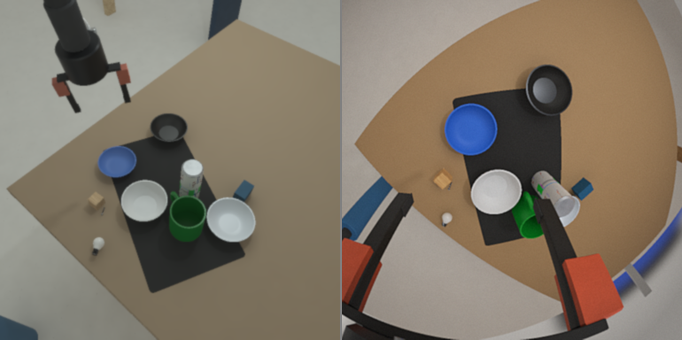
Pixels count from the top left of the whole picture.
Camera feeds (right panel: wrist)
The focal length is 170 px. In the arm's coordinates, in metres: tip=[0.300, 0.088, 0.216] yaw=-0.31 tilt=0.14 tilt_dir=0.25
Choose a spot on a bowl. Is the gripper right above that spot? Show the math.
Bowl: pixel (470, 129)
Spot straight below the gripper: (468, 137)
Gap right in the image ≈ 0.004 m
Gap up in the image ≈ 0.018 m
Image right, in the arm's axes = (cos(yaw), sin(yaw)) = (cos(-0.31), sin(-0.31)) = (0.952, -0.305)
Image up, in the arm's axes = (-sin(yaw), cos(yaw)) = (0.305, 0.952)
Move = gap right * image right + gap up * image up = 0.004 * (0.952, -0.305) + 0.018 * (0.305, 0.952) = (0.009, 0.016) m
Goal = tip + move = (0.300, 0.088) + (0.009, 0.016) = (0.309, 0.104) m
Distance to move = sqrt(0.009^2 + 0.016^2) = 0.018 m
Lined up (within 0.02 m)? 0.018 < 0.02, so yes
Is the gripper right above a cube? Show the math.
Cube: pixel (442, 178)
Spot straight below the gripper: (468, 137)
Gap right in the image ≈ -0.058 m
Gap up in the image ≈ -0.087 m
Image right, in the arm's axes = (cos(yaw), sin(yaw)) = (cos(-0.31), sin(-0.31)) = (0.952, -0.305)
Image up, in the arm's axes = (-sin(yaw), cos(yaw)) = (0.305, 0.952)
Move = gap right * image right + gap up * image up = -0.058 * (0.952, -0.305) + (-0.087) * (0.305, 0.952) = (-0.082, -0.065) m
Goal = tip + move = (0.300, 0.088) + (-0.082, -0.065) = (0.218, 0.023) m
Distance to move = sqrt((-0.082)^2 + (-0.065)^2) = 0.105 m
Lined up (within 0.02 m)? 0.105 >= 0.02, so no
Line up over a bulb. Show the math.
Bulb: pixel (446, 219)
Spot straight below the gripper: (468, 137)
Gap right in the image ≈ -0.061 m
Gap up in the image ≈ -0.204 m
Image right, in the arm's axes = (cos(yaw), sin(yaw)) = (cos(-0.31), sin(-0.31)) = (0.952, -0.305)
Image up, in the arm's axes = (-sin(yaw), cos(yaw)) = (0.305, 0.952)
Move = gap right * image right + gap up * image up = -0.061 * (0.952, -0.305) + (-0.204) * (0.305, 0.952) = (-0.120, -0.176) m
Goal = tip + move = (0.300, 0.088) + (-0.120, -0.176) = (0.180, -0.088) m
Distance to move = sqrt((-0.120)^2 + (-0.176)^2) = 0.213 m
Lined up to begin with (within 0.02 m)? 0.213 >= 0.02, so no
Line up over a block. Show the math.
Block: pixel (582, 188)
Spot straight below the gripper: (468, 137)
Gap right in the image ≈ 0.313 m
Gap up in the image ≈ -0.126 m
Image right, in the arm's axes = (cos(yaw), sin(yaw)) = (cos(-0.31), sin(-0.31)) = (0.952, -0.305)
Image up, in the arm's axes = (-sin(yaw), cos(yaw)) = (0.305, 0.952)
Move = gap right * image right + gap up * image up = 0.313 * (0.952, -0.305) + (-0.126) * (0.305, 0.952) = (0.260, -0.215) m
Goal = tip + move = (0.300, 0.088) + (0.260, -0.215) = (0.560, -0.127) m
Distance to move = sqrt(0.260^2 + (-0.215)^2) = 0.337 m
Lined up to begin with (within 0.02 m)? 0.337 >= 0.02, so no
